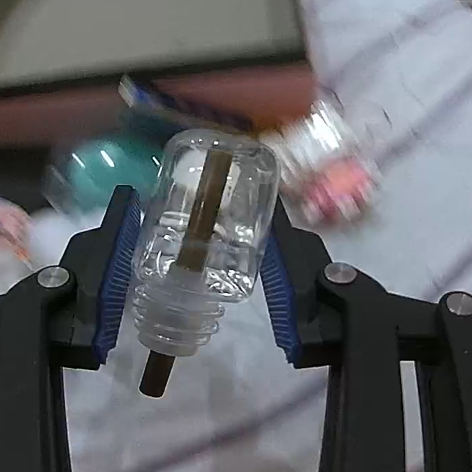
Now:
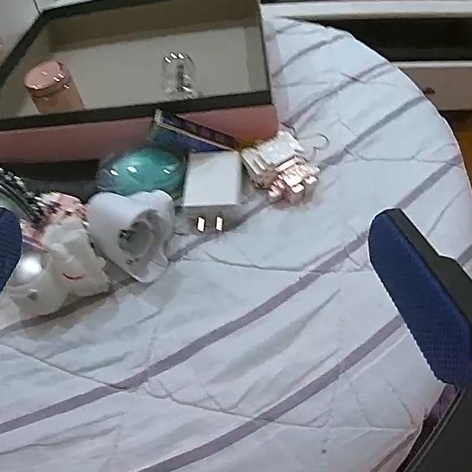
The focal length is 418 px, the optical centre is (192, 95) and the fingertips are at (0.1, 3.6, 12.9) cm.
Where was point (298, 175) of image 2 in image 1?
[347, 180]
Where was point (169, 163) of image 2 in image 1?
[150, 158]
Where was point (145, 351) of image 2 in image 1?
[112, 452]
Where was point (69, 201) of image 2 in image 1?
[10, 215]
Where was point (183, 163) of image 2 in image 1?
[167, 158]
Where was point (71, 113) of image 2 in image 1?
[28, 85]
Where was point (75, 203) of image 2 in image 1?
[16, 218]
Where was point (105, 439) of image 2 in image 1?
out of view
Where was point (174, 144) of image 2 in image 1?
[156, 130]
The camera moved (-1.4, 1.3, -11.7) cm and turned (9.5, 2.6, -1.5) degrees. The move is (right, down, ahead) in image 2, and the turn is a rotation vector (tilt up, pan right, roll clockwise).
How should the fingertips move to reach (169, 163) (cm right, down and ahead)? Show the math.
Same point in image 1: (150, 158)
Lens distortion: small
Corrected for the turn = (150, 158) rotated by (-9.5, -2.6, 1.5) degrees = (126, 231)
Disparity in y = 231 - 163 = 68 px
Pixels from centre = 231 - 95 = 136 px
Depth = (focal length * move down - pixels from centre * move ahead) / disparity = (418 * 1.3 - 136 * (-11.7)) / 68 = (543.4 - (-1591.2)) / 68 = 2134.6 / 68 = 31.4 cm
Right of the camera = (x - centre x) * depth / focal length = (169 - 192) * 31.4 / 418 = -1.7 cm
Down from the camera = (y - centre y) * depth / focal length = (163 - 95) * 31.4 / 418 = 5.1 cm
Offset = (right, down, depth) - fingertips = (-1.7, 5.1, 31.4) - (0.1, 3.6, 12.9) = (-1.8, 1.5, 18.5) cm
Between the fingers? no
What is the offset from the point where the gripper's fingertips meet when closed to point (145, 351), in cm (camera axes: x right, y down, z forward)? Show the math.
Same point in image 1: (112, 452)
Lens distortion: too large to triangulate
Depth by eye ≈ 21.2 cm
Right of the camera ≈ -2.8 cm
Down from the camera ≈ 15.1 cm
Offset = (right, down, depth) - fingertips = (-2.8, 15.1, 21.2) - (0.1, 3.6, 12.9) = (-2.9, 11.5, 8.3) cm
Between the fingers? no
